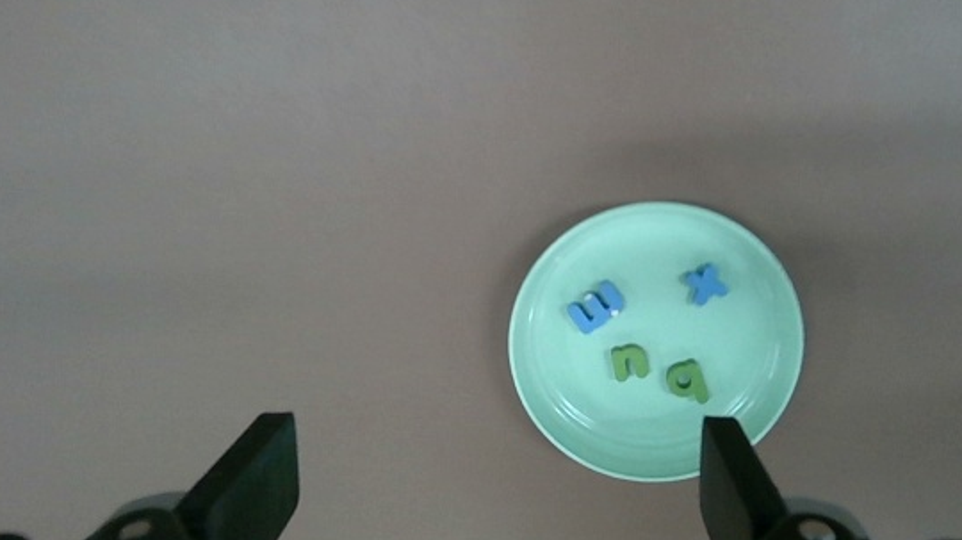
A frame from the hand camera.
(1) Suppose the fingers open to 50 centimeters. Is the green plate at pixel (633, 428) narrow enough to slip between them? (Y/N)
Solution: Y.
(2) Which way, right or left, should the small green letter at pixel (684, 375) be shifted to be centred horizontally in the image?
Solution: left
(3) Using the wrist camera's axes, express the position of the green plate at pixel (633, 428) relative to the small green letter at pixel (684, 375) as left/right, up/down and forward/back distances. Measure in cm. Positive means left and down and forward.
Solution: (3.6, 4.2, 1.0)
